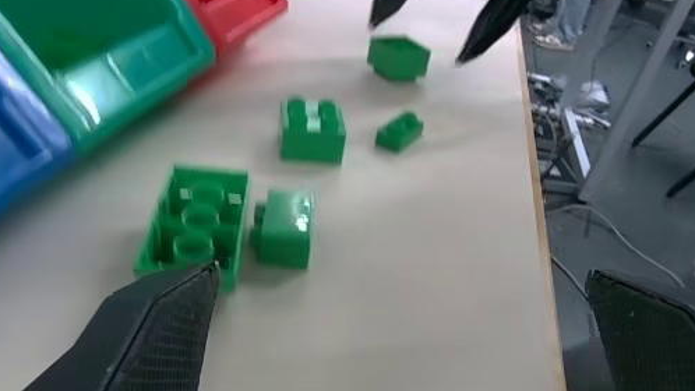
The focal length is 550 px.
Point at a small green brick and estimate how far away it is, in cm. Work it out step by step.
Pixel: (284, 219)
Edge pixels: (253, 225), (312, 231)
Apparent size = sqrt((312 - 253)^2 + (231 - 225)^2) = 59 px
True size: about 2.4 cm
Depth = focal length * true size / apparent size = 550 * 2.4 / 59 = 22.4 cm
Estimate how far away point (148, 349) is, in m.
0.069
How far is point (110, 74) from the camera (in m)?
0.233
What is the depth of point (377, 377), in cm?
18.0
